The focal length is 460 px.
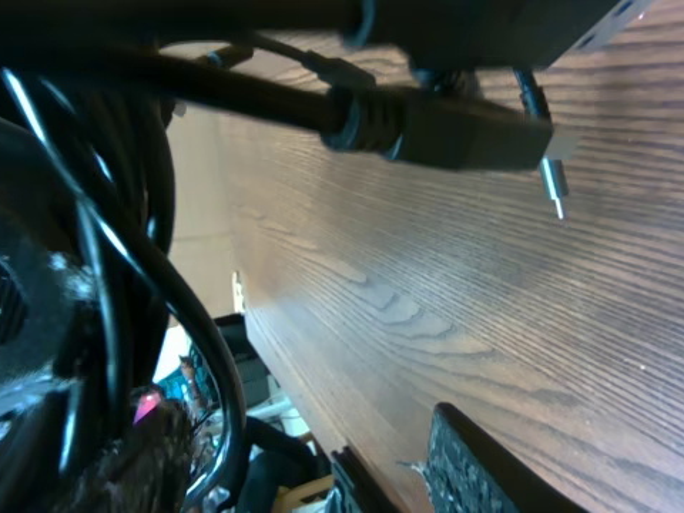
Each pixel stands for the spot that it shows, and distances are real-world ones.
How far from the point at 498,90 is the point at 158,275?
18.7 cm

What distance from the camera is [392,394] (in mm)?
363

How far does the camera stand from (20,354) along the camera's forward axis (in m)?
0.073

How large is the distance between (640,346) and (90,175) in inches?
7.48

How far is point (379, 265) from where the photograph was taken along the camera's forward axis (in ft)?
1.118

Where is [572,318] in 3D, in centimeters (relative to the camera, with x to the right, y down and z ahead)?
(9.7, 2.6, 20.1)

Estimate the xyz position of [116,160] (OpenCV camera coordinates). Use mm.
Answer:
(-35, -15, 70)

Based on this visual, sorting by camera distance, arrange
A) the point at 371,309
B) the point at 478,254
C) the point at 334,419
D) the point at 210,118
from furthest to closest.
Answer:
the point at 210,118 → the point at 334,419 → the point at 371,309 → the point at 478,254

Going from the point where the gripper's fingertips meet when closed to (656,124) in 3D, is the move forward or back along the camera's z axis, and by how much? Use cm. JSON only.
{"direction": "forward", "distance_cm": 6.2}

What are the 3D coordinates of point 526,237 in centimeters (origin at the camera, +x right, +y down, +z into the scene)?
(8.4, -0.9, 21.4)

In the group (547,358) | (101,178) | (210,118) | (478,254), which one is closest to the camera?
(101,178)

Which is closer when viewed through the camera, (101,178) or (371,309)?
(101,178)

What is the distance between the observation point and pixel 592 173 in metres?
0.180

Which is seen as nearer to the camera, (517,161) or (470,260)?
(517,161)

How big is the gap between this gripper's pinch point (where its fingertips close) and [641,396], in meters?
0.147

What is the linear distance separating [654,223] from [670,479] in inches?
3.76

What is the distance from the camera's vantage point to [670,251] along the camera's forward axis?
0.527ft

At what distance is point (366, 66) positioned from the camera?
0.308 m

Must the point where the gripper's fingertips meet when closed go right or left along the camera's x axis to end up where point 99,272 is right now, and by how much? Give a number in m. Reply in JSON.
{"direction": "left", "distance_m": 0.033}

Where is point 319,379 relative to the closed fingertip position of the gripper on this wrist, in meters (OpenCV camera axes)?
(-0.019, 0.101, 0.413)

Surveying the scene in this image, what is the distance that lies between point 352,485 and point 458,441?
0.387 metres

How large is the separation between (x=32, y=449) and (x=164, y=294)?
2.9 centimetres

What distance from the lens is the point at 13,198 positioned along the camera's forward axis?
0.313ft

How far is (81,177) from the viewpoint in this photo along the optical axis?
0.066 m

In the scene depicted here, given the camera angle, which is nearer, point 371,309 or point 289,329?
point 371,309

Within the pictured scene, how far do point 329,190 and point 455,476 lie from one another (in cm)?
32.9

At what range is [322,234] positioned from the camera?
0.428m
